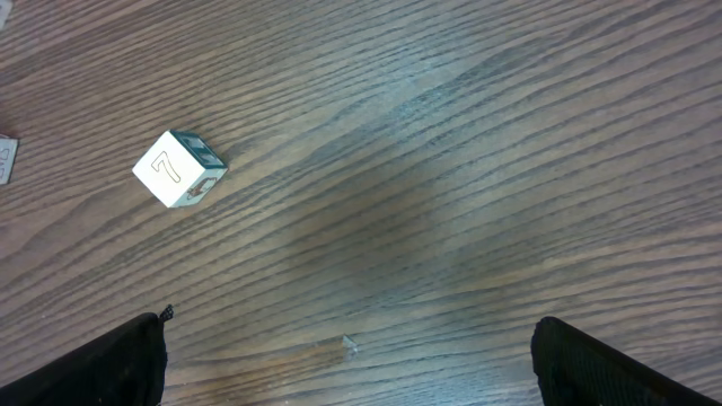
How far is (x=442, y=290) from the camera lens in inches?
8.38

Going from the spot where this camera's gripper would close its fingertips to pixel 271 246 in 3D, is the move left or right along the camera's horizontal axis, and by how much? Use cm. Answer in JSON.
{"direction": "left", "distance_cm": 5.2}

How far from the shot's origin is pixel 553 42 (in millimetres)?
194

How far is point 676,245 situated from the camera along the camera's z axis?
198mm

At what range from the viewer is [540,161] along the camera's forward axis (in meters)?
0.20

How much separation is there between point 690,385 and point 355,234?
0.678ft

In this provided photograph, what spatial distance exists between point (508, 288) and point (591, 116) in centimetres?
10.4

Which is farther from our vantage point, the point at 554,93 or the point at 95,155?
the point at 95,155

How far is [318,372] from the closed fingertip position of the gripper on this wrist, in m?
0.15

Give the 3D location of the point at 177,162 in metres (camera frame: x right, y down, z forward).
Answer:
(-0.093, -0.020, 0.188)

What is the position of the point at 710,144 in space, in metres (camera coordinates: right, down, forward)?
(0.186, -0.030, 0.191)

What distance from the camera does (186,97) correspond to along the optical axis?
216 millimetres

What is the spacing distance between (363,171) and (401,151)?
24 mm

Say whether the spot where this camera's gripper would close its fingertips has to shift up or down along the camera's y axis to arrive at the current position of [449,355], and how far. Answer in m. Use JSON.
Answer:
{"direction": "down", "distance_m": 0.057}

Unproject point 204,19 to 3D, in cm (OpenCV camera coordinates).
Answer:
(-8.8, -10.5, 21.0)

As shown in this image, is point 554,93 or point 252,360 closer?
point 554,93

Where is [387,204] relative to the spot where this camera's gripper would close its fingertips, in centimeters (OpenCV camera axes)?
(1.7, -3.3, 11.6)

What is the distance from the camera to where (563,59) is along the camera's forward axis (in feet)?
0.64

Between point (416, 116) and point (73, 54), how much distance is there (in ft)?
0.69

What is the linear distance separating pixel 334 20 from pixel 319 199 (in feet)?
0.33

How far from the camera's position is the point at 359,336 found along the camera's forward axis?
22.0 centimetres

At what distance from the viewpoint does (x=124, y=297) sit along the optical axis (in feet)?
0.76

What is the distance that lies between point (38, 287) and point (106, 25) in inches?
6.80

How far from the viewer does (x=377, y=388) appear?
8.77 inches
